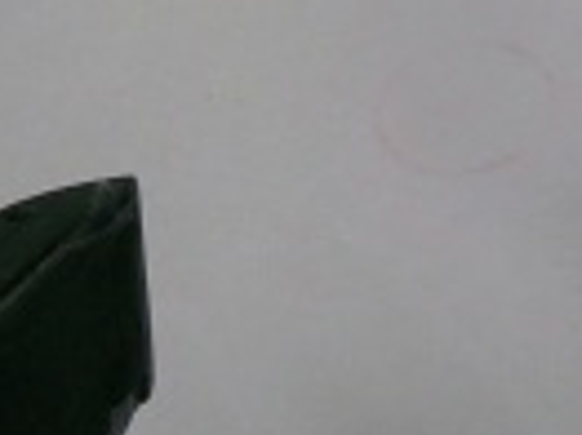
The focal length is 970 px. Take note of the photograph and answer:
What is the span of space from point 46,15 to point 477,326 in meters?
0.152

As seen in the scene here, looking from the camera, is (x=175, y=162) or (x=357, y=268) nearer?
(x=357, y=268)

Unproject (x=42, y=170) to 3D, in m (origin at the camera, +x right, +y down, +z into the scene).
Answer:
(-0.053, -0.011, 0.230)

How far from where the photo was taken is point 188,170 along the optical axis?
0.710ft

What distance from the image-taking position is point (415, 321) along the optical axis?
17.7 cm

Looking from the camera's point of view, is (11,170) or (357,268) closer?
(357,268)

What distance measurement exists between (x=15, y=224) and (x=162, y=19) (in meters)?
0.180

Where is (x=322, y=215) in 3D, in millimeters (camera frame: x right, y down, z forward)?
(7, -1, 198)

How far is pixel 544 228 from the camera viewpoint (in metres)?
0.179

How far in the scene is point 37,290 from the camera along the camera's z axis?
0.072 meters

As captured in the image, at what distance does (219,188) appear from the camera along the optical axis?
0.211m

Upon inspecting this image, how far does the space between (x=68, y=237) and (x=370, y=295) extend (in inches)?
4.39

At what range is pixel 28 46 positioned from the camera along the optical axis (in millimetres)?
259

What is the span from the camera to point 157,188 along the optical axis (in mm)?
216

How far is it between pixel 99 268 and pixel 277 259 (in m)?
0.117

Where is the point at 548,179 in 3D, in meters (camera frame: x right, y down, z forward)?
(0.051, -0.007, 0.186)

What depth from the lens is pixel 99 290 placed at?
0.079m

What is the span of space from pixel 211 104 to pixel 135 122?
0.018m

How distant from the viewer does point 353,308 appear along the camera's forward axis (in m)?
0.183

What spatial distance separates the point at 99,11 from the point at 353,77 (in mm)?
78
